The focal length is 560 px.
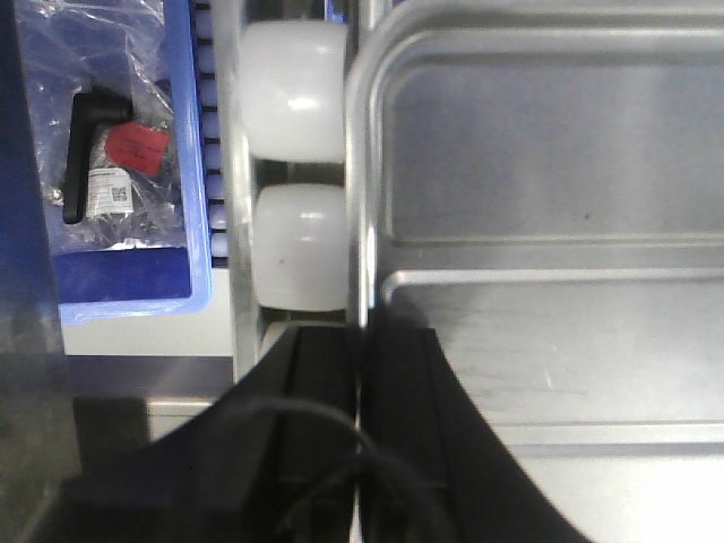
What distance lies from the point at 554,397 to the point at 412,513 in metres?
0.08

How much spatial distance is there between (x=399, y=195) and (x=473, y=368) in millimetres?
46

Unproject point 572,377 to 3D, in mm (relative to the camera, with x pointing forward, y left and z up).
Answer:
(134, -53, -31)

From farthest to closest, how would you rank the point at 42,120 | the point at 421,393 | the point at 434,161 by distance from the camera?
the point at 42,120 → the point at 434,161 → the point at 421,393

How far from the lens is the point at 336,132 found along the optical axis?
0.11 metres

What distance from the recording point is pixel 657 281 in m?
0.13

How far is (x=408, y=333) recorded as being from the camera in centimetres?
10.9

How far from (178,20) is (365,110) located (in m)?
0.47

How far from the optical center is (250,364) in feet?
0.45

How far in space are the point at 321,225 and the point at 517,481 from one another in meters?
0.07

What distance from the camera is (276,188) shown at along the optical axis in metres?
0.13

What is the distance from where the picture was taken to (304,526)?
0.249ft

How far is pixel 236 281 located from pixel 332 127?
0.142ft

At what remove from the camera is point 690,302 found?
0.425 ft

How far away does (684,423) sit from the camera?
137mm

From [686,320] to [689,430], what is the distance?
0.093ft

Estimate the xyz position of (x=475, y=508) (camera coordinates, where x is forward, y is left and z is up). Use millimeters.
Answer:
(64, -14, -29)

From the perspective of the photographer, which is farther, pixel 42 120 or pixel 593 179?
pixel 42 120

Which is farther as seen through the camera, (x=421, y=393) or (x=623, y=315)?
(x=623, y=315)

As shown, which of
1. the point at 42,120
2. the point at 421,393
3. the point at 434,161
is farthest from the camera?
the point at 42,120

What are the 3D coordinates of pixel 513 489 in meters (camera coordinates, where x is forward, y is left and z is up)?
(0.067, -0.020, -0.029)

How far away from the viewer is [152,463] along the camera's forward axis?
6.6cm

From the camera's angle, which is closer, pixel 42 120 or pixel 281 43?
pixel 281 43
